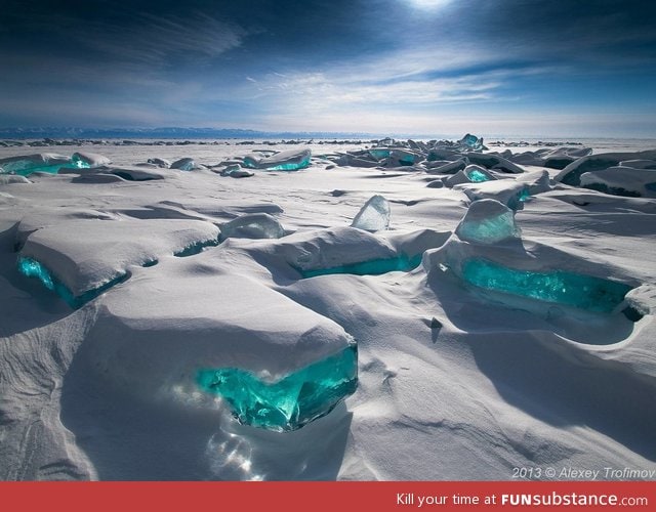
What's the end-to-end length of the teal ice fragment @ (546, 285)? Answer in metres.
1.20 meters.

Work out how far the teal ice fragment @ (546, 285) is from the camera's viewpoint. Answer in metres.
3.08 meters.

